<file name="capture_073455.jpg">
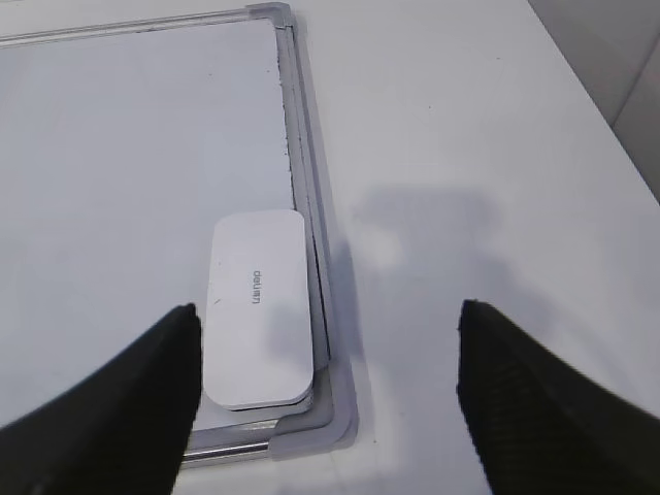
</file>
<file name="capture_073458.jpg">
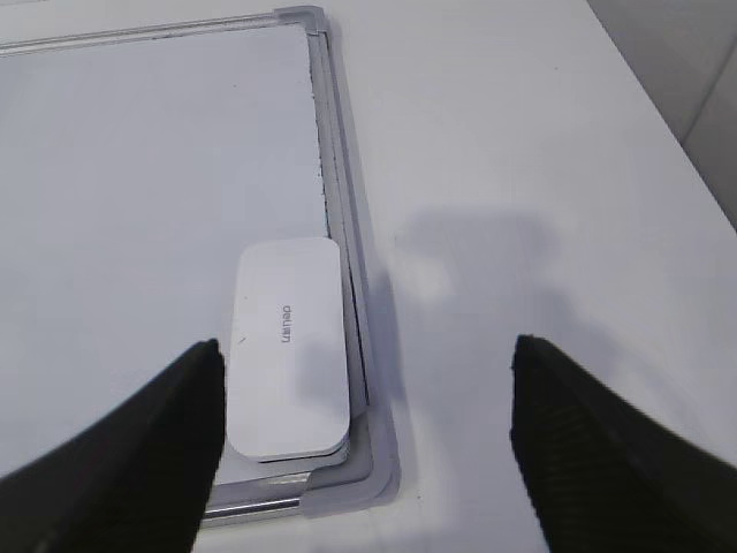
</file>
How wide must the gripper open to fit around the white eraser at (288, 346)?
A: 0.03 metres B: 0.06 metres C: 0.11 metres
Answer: B
